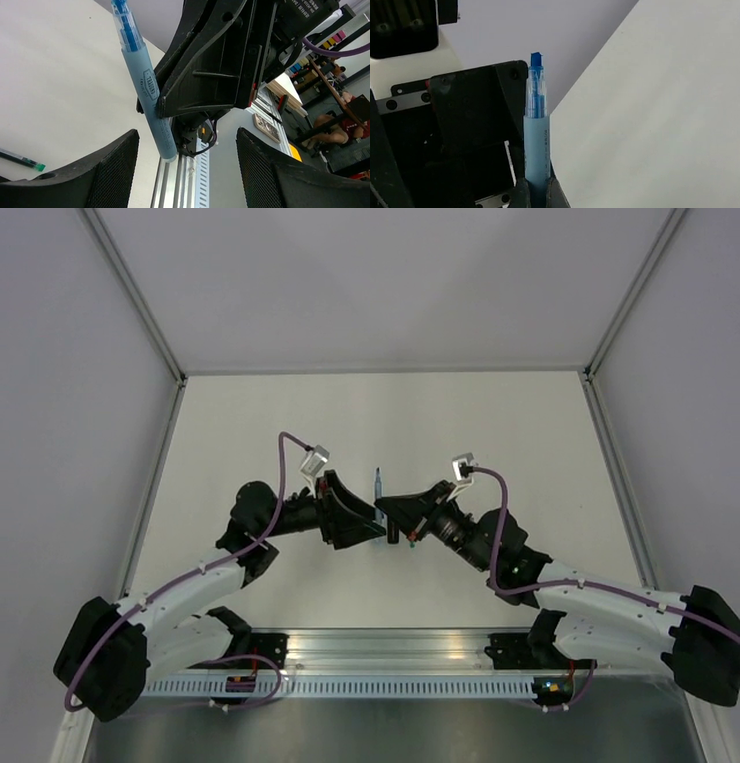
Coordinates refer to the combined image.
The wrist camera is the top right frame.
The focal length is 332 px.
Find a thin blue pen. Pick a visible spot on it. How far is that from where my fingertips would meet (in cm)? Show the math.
Where the fingertips would meet: at (540, 188), depth ≈ 14.9 cm
Thin blue pen: at (536, 124), depth ≈ 13.1 cm
Ahead = object depth - fingertip depth = 13.1 - 14.9 = -1.8 cm
Right of the fingertips ≈ -0.2 cm
Down from the fingertips ≈ -2.8 cm
Total distance = √(ahead² + right² + down²) = √((-1.8)² + (-0.2)² + (-2.8)²) = 3.3 cm
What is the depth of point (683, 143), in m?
0.44
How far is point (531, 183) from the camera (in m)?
0.14
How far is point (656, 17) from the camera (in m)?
0.68
